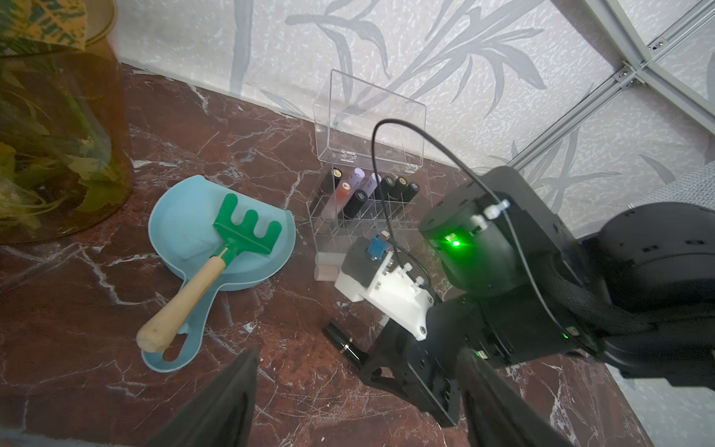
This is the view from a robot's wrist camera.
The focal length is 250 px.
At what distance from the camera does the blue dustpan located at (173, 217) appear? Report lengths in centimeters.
That's 27.9 cm.
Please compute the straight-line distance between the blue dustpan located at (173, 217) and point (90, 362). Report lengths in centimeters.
I'd say 13.7 cm.
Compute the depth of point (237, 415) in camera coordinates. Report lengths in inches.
3.2 in from the camera.
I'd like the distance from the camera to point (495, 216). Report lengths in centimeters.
Close to 14.7 cm.
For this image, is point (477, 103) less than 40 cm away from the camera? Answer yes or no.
no
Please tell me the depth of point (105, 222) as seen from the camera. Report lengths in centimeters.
The camera is 24.9 cm from point (105, 222).
